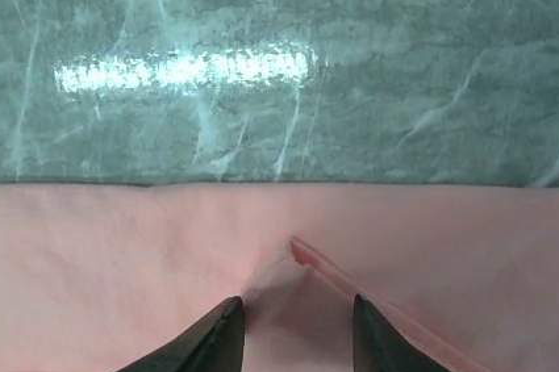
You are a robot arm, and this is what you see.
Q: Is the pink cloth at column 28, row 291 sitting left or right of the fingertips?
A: Left
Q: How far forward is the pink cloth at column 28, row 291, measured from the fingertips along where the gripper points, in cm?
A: 2.1 centimetres
